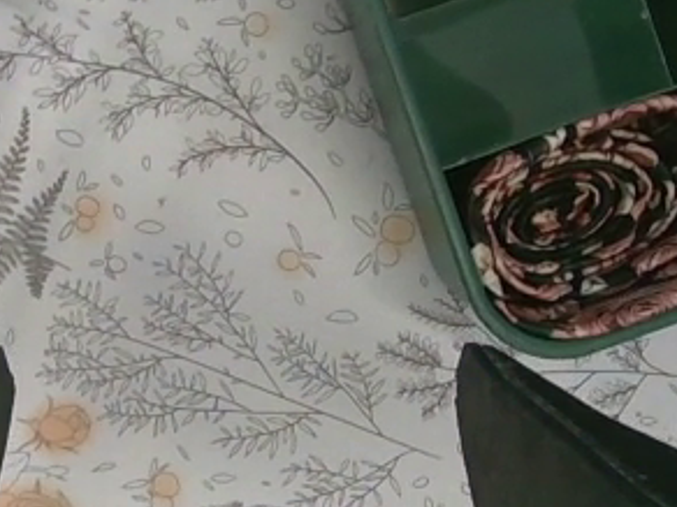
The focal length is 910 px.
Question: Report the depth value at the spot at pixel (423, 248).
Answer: About 351 millimetres.

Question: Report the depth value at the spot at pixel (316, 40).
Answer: About 345 millimetres.

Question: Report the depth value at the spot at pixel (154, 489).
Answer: About 340 millimetres.

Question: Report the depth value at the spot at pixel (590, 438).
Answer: About 104 millimetres.

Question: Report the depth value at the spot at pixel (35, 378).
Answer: About 334 millimetres.

